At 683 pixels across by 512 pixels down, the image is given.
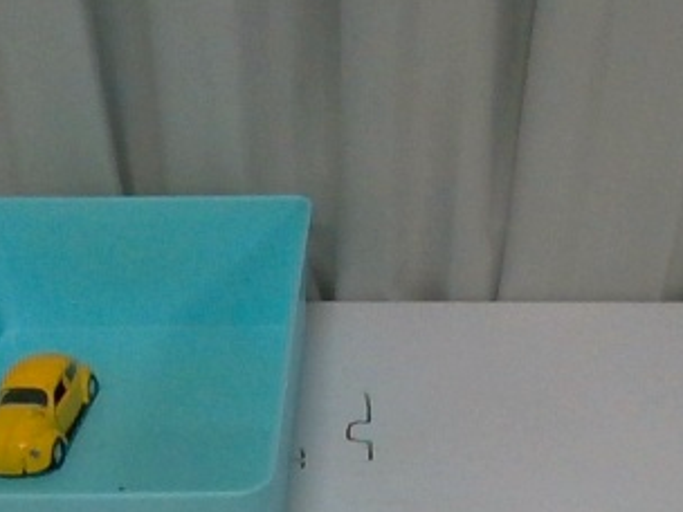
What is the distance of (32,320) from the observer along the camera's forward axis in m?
0.64

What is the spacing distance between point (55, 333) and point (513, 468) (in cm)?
33.3

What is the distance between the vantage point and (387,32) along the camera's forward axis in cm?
57.0

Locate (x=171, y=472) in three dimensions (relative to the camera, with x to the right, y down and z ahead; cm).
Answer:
(-9.5, 12.3, 50.1)

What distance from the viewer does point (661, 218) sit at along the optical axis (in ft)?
2.04

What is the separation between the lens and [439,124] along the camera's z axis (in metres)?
0.60

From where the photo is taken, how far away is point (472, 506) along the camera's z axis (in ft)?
1.56

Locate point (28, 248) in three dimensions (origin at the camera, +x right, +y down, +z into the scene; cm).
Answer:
(-20.9, -0.4, 61.3)

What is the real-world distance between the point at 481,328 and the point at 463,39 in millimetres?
220

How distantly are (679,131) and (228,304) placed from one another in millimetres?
324

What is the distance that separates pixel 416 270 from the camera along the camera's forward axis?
643 mm

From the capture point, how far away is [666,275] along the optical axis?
2.116ft

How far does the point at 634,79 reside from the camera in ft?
1.90

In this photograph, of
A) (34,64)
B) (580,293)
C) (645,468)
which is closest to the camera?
(645,468)

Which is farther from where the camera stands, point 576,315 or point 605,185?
point 576,315

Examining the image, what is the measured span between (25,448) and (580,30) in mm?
410

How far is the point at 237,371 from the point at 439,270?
161mm

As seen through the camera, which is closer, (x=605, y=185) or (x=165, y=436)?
(x=165, y=436)

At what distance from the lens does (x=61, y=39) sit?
0.57m

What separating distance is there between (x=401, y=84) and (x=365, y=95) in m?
0.02

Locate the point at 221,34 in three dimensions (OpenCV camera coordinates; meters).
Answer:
(-0.074, -0.136, 0.576)

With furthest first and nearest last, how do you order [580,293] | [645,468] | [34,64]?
[580,293] → [34,64] → [645,468]

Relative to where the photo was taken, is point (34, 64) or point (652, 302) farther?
point (652, 302)
